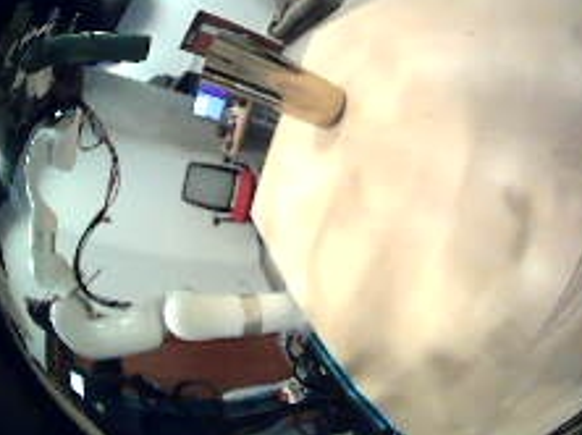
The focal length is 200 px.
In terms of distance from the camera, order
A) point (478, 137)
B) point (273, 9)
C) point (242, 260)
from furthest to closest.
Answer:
point (273, 9)
point (242, 260)
point (478, 137)

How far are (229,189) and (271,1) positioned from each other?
3904 mm

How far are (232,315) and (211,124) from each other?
2.439m

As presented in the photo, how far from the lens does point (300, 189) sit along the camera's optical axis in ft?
1.567

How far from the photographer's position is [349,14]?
34.7 centimetres

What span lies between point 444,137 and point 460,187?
66 mm

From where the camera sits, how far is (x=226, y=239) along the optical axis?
2.191 m

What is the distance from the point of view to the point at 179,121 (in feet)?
6.826

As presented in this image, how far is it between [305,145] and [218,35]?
0.317 m

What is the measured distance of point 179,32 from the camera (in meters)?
2.386

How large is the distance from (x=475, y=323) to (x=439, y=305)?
0.159 ft

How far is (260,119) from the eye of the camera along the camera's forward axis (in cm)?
211.2

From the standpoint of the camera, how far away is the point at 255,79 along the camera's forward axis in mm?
275

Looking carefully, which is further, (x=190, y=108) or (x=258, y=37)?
(x=258, y=37)

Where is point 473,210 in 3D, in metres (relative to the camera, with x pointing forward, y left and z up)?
(0.153, -0.187, -0.004)

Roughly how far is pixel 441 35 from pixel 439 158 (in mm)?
204

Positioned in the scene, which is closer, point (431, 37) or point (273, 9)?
point (431, 37)

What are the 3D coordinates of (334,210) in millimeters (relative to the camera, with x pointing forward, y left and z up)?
(357, -79, 10)

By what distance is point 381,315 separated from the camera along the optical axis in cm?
25.2

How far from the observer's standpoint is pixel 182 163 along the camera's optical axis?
2.248 meters

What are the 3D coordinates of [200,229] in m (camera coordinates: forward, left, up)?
(2.074, 0.961, -0.152)

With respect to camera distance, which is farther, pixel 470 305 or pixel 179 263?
pixel 179 263

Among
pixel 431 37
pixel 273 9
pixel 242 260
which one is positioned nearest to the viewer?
pixel 431 37
